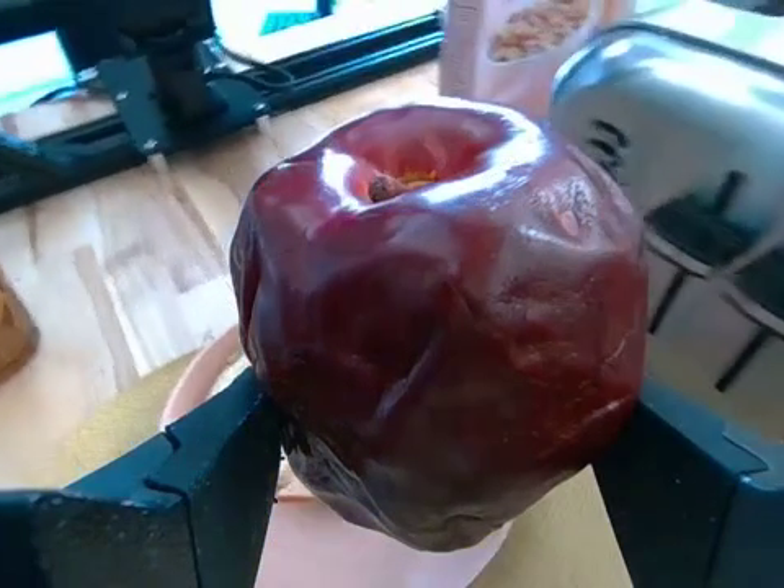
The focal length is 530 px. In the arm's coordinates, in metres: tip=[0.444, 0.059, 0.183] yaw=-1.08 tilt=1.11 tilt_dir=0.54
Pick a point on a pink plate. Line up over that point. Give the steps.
Pink plate: at (324, 552)
Spot straight below the gripper: (430, 386)
Error right in the image ≈ -0.054 m
Error up in the image ≈ 0.021 m (measured parallel to the ground, though from here the point appears below the landing spot)
Image right, in the arm's axes = (cos(yaw), sin(yaw)) = (cos(-1.08), sin(-1.08)) = (0.471, -0.882)
Image up, in the arm's axes = (-sin(yaw), cos(yaw)) = (0.882, 0.471)
Move = error right × image right + error up × image up = -0.054 × (0.471, -0.882) + 0.021 × (0.882, 0.471) = (-0.007, 0.058) m
Goal = tip + move = (0.444, 0.059) + (-0.007, 0.058) = (0.437, 0.117) m
Distance to move = √((-0.007)² + 0.058²) = 0.058 m
Lined up before the move (within 0.02 m)? 0.058 ≥ 0.02, so no
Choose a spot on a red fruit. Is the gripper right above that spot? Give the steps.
Red fruit: at (440, 267)
Spot straight below the gripper: (430, 386)
Error right in the image ≈ 0.002 m
Error up in the image ≈ -0.015 m (measured parallel to the ground, though from here the point appears above the landing spot)
Image right, in the arm's axes = (cos(yaw), sin(yaw)) = (cos(-1.08), sin(-1.08)) = (0.471, -0.882)
Image up, in the arm's axes = (-sin(yaw), cos(yaw)) = (0.882, 0.471)
Move = error right × image right + error up × image up = 0.002 × (0.471, -0.882) + (-0.015) × (0.882, 0.471) = (-0.012, -0.009) m
Goal = tip + move = (0.444, 0.059) + (-0.012, -0.009) = (0.432, 0.050) m
Distance to move = √((-0.012)² + (-0.009)²) = 0.015 m
Lined up (within 0.02 m)? 0.015 < 0.02, so yes
